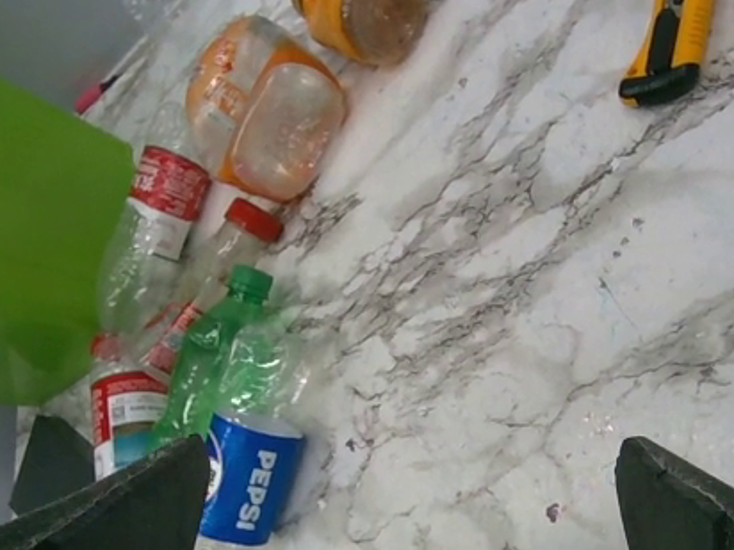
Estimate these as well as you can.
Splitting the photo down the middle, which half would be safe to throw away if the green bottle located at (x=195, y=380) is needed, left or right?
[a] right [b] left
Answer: a
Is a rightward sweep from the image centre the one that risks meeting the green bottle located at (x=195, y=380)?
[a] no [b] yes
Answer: a
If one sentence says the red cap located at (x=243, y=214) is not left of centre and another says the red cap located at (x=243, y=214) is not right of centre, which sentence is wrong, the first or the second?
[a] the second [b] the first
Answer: b
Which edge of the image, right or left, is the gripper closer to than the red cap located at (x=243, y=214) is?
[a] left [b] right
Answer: b
